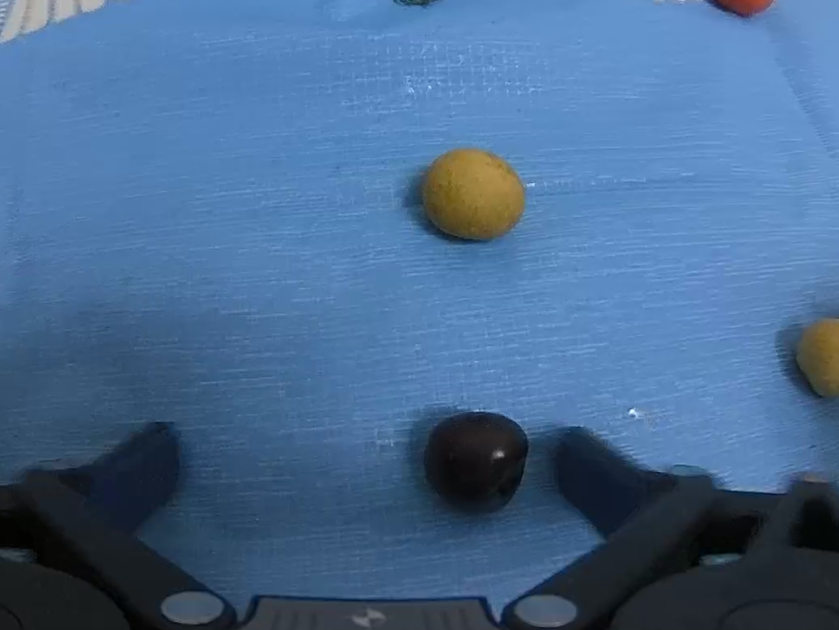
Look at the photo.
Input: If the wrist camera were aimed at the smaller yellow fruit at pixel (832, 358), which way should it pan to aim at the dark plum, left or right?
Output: left
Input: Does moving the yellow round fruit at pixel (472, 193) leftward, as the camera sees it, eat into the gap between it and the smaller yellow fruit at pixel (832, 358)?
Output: no
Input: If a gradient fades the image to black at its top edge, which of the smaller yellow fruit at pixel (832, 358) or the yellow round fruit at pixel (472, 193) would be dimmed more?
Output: the yellow round fruit
